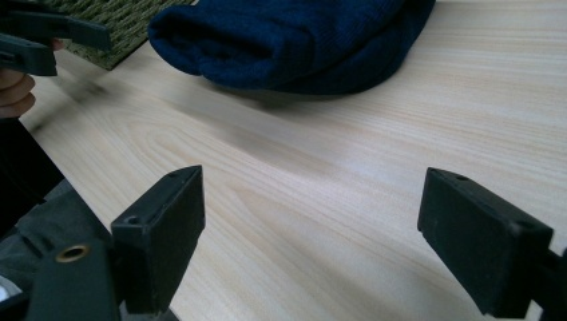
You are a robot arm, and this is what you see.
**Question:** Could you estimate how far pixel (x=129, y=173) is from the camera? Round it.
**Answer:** Around 23 centimetres

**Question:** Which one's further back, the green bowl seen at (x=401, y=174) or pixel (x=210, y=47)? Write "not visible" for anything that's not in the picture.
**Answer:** not visible

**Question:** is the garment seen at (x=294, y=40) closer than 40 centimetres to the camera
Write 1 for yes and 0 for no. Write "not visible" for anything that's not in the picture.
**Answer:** 1

